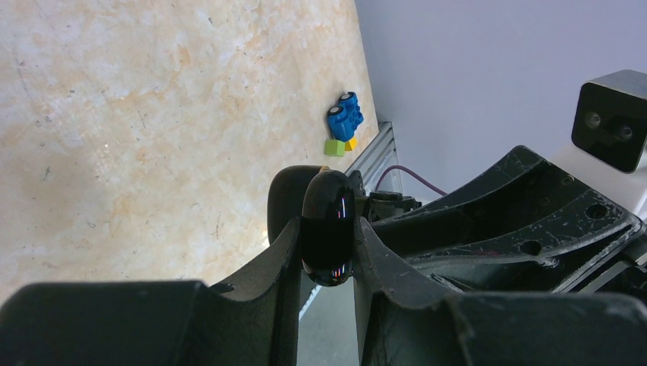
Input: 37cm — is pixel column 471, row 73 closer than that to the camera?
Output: no
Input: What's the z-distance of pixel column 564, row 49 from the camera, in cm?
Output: approx. 57.3cm
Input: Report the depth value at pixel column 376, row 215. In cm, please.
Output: approx. 53.2cm
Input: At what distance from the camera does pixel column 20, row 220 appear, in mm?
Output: approx. 233mm
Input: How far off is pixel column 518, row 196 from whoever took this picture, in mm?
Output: approx. 189mm
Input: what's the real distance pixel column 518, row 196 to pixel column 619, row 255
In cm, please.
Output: approx. 5.2cm
